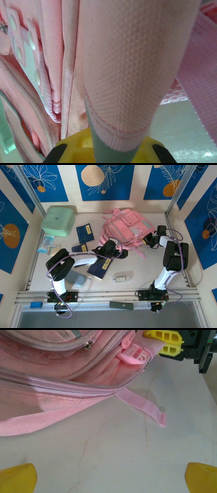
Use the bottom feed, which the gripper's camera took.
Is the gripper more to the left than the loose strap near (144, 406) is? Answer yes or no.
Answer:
yes
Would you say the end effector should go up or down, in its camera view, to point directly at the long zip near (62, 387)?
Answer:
up
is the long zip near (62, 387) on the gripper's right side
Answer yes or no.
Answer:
no
